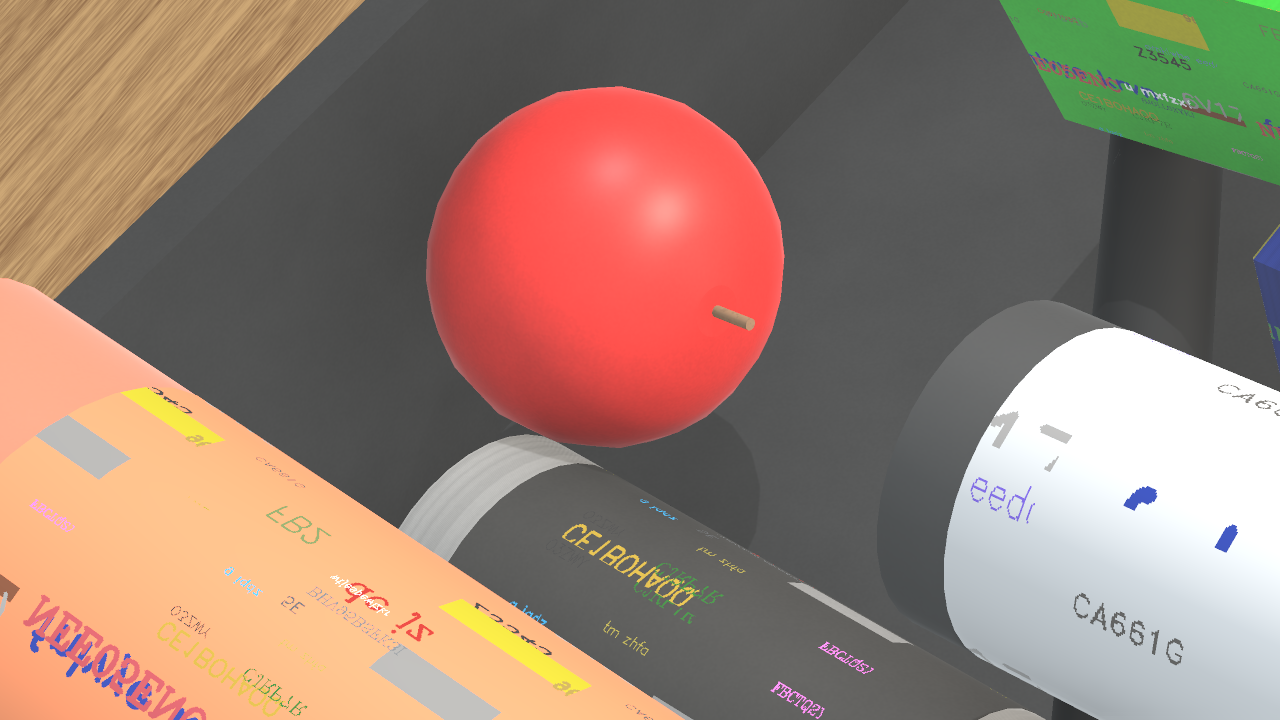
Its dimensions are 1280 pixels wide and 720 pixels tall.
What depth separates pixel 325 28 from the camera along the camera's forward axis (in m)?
1.817

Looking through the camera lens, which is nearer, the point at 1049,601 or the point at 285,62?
the point at 1049,601

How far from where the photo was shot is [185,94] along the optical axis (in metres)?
1.812

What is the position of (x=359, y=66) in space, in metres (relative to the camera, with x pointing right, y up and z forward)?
(-0.058, 0.060, 0.625)

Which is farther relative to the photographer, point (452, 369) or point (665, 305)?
point (452, 369)

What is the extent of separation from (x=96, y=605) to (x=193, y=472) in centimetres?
3.0

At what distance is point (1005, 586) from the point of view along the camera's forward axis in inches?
19.48

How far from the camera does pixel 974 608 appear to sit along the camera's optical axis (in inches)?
19.80

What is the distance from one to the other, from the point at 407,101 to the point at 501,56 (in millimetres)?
28

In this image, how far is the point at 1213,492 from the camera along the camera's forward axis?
47.4cm

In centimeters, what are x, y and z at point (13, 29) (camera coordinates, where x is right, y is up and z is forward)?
(-39.1, 20.6, 189.3)

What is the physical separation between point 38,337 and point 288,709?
9.2 cm

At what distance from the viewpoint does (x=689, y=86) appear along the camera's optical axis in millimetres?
710

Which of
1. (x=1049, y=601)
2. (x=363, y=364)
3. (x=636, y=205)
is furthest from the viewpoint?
(x=363, y=364)

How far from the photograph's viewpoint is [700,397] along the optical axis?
2.066 feet

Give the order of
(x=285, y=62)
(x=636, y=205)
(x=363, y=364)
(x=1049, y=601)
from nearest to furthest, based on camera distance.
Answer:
(x=1049, y=601), (x=636, y=205), (x=363, y=364), (x=285, y=62)

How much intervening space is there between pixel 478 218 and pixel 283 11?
1.246m

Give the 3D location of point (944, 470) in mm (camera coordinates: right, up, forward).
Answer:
(50, -18, 502)

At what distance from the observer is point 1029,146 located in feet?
2.369

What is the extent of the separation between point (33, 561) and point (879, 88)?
0.331 metres

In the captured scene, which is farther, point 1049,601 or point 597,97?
point 597,97

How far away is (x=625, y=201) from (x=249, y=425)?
0.323 ft

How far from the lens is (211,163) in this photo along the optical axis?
61.8 cm
